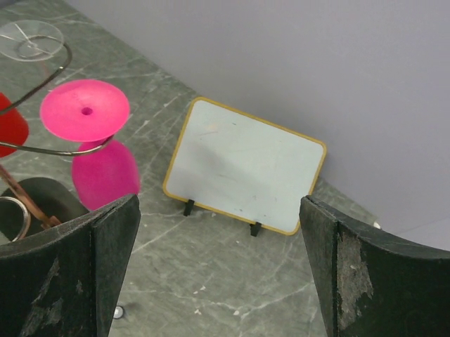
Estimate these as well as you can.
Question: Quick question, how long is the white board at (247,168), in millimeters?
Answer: 296 mm

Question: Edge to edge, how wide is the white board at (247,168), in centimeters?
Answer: 20.7 cm

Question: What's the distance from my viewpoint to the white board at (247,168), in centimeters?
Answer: 57.2 cm

